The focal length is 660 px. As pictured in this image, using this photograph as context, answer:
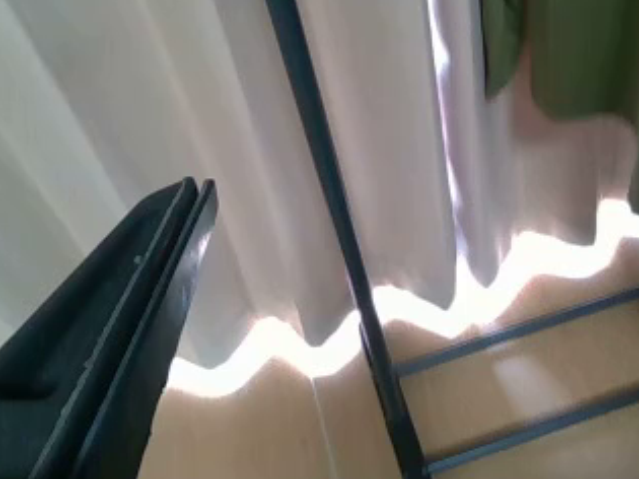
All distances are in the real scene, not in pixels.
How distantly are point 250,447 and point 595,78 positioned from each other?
702mm

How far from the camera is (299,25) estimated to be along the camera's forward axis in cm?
48.6

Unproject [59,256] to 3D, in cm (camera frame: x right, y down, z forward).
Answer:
(-33.0, 2.2, 89.2)

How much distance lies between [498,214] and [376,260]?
0.670ft

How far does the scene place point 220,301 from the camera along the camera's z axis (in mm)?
1002

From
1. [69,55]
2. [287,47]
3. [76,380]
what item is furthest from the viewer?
[69,55]

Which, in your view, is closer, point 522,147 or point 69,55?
point 69,55

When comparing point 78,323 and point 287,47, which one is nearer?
point 78,323

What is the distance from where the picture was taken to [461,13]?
684 millimetres

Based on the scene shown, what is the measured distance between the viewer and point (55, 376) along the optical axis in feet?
0.341

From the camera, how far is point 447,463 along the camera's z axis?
2.937 ft

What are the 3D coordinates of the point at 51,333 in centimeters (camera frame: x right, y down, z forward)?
(-4.2, 1.5, 10.9)

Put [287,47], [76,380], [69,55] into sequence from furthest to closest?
[69,55] > [287,47] > [76,380]

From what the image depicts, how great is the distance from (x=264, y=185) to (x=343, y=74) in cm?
16.4

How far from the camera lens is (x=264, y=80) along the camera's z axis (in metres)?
0.734

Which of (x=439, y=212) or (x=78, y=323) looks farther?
(x=439, y=212)

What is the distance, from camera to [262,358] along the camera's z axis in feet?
3.565

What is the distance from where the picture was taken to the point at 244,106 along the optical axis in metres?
0.727

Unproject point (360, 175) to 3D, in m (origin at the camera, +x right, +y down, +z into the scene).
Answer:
(0.055, -0.086, 0.897)

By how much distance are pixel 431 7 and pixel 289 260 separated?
391mm

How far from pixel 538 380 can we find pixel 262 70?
0.592 meters

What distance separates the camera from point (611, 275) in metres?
1.026

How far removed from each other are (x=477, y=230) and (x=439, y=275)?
99mm
